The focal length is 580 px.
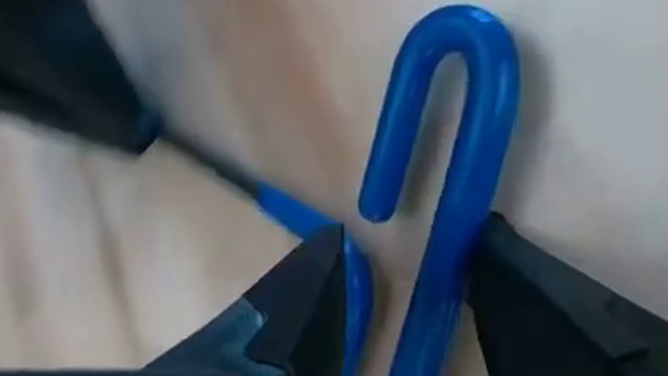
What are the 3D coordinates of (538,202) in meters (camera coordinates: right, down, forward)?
(0.039, 0.003, 0.108)

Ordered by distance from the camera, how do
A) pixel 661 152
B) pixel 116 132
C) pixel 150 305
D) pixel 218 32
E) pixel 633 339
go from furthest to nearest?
pixel 150 305 → pixel 218 32 → pixel 116 132 → pixel 661 152 → pixel 633 339

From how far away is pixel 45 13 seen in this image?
14.8 centimetres

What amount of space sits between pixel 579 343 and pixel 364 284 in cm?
7.2

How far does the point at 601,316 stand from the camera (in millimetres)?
68

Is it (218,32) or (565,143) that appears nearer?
(565,143)

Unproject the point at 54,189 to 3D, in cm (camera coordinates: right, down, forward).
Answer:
(-12.8, 0.0, 26.9)

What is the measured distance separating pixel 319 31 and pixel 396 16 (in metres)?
0.03

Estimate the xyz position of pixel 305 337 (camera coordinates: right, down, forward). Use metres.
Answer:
(-0.003, 0.017, 0.068)

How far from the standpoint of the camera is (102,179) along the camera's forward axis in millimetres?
235

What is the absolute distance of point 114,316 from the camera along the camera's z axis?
224mm

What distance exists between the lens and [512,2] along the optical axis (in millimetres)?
112

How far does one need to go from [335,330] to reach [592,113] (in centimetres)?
5.9

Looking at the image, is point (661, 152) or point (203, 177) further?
point (203, 177)

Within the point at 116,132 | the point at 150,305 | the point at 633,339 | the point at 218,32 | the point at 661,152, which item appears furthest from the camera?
the point at 150,305

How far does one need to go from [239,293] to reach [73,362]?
0.12 metres

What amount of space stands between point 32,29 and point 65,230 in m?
0.14

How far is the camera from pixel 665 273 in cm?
9.3

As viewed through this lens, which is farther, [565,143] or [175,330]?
[175,330]

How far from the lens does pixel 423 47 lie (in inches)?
4.35

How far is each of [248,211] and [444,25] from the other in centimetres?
8.5

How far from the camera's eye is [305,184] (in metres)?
0.15

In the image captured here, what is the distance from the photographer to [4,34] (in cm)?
14.4
